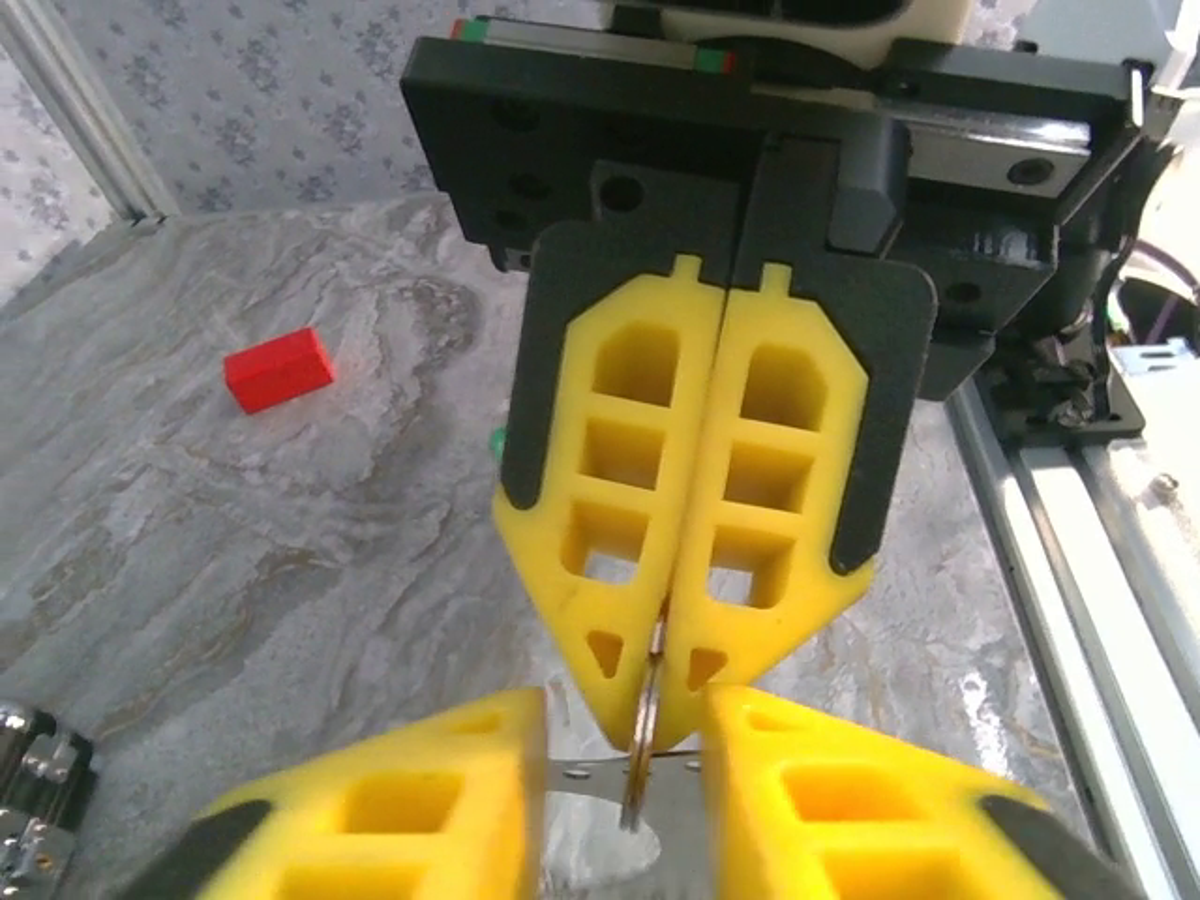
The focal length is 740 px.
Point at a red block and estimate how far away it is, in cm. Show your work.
Pixel: (285, 366)
Edges: (228, 389), (325, 353)
Apparent span = √((325 − 228)² + (389 − 353)²) = 103 px
Actual span ≈ 6.3 cm
Distance = focal length × actual span ÷ apparent span = 740 × 6.3 ÷ 103 = 45.3 cm
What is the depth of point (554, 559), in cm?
9.6
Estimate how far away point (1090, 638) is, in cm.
30.4
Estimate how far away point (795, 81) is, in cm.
10.1
